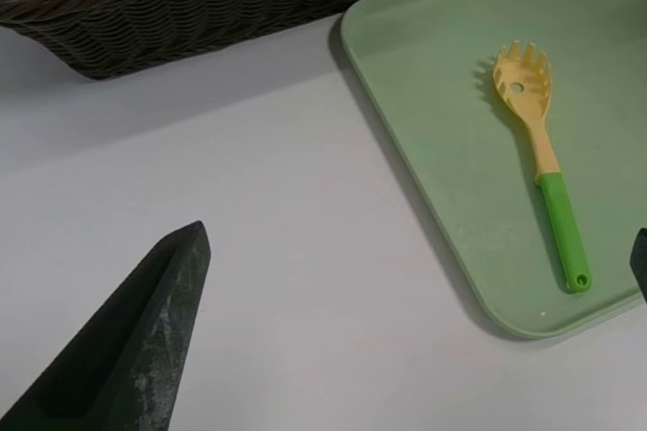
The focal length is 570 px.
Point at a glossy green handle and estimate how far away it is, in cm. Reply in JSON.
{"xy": [570, 245], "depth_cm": 33.7}
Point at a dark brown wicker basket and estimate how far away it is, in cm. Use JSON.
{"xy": [129, 3], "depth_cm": 30.3}
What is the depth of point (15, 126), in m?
0.361
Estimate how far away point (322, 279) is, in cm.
33.4
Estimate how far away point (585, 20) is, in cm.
42.4
